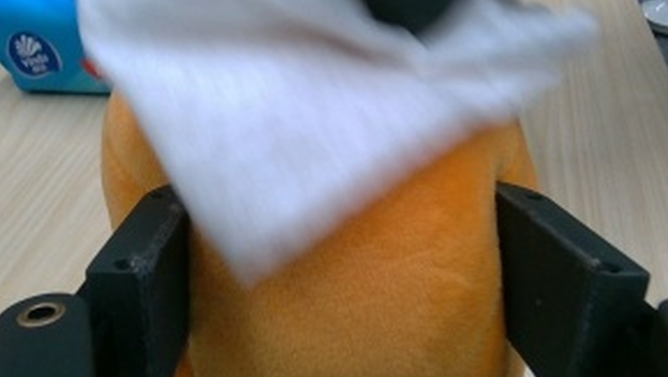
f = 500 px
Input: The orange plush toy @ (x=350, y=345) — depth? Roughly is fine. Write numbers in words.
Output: three inches
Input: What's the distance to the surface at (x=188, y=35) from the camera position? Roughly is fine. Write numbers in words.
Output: four inches
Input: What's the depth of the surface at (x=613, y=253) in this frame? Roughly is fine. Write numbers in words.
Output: three inches
